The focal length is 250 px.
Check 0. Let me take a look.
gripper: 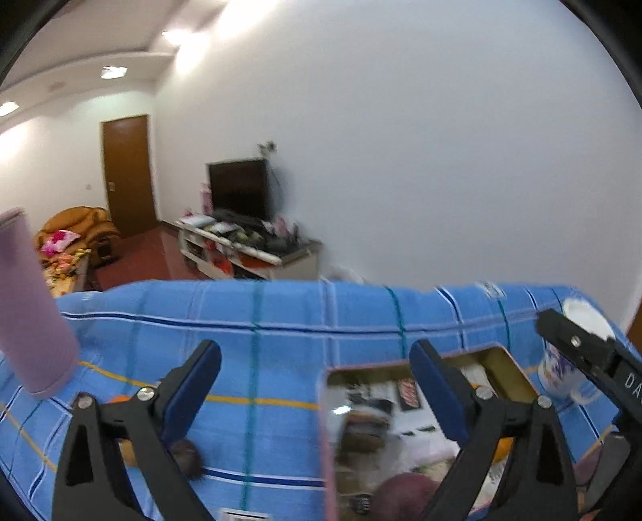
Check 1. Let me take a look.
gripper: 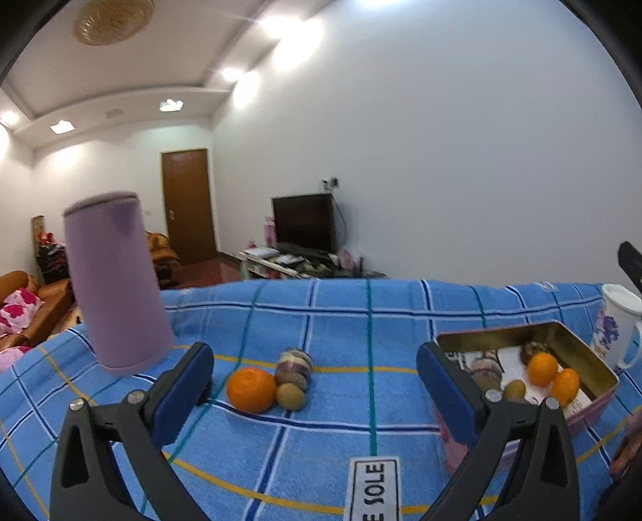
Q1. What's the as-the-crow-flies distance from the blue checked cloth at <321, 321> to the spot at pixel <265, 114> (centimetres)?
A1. 275.7

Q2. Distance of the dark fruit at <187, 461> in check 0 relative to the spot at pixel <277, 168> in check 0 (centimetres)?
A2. 171.6

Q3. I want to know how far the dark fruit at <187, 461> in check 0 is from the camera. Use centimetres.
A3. 14.2

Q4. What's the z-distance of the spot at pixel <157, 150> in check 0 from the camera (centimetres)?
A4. 299.3

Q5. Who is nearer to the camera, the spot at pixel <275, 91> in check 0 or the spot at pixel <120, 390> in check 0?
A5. spot at pixel <120, 390> in check 0

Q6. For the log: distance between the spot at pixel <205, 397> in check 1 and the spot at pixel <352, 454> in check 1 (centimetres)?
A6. 15.7

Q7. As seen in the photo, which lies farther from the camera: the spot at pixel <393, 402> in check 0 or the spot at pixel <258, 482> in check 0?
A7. spot at pixel <393, 402> in check 0

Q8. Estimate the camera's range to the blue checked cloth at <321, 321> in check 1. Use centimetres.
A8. 31.0

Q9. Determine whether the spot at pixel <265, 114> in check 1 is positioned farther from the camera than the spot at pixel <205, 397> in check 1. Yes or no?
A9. Yes.

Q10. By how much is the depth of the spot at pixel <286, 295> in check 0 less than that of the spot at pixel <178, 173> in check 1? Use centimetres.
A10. 330.5

